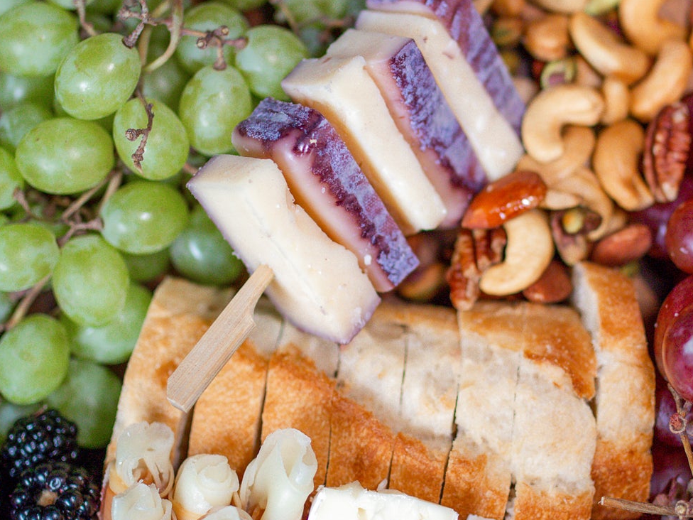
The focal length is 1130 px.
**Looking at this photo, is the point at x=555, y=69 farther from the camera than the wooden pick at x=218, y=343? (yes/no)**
Yes

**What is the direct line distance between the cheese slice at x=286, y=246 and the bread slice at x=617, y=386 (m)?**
0.077

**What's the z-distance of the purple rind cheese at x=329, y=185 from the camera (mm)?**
230

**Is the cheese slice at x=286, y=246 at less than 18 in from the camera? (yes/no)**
Yes

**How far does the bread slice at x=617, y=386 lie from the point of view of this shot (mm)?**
242

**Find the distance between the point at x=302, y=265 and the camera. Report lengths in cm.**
23.1

